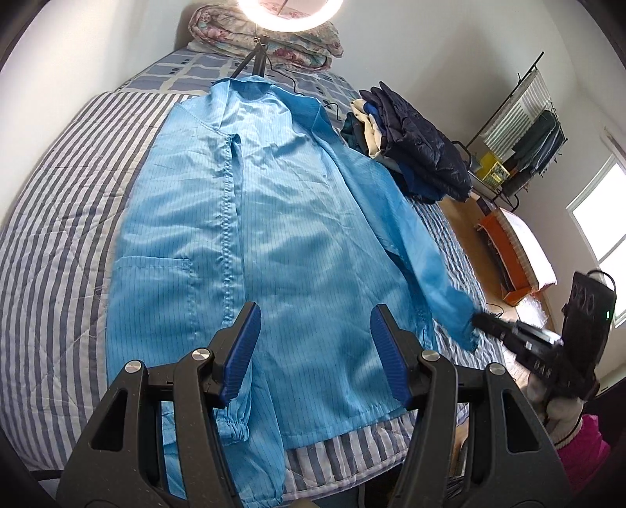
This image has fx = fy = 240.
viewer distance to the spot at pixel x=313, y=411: 21 centimetres.
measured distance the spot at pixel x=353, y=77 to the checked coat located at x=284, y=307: No checked coat in view.
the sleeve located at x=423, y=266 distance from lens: 32 centimetres.
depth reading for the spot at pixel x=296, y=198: 38 centimetres.
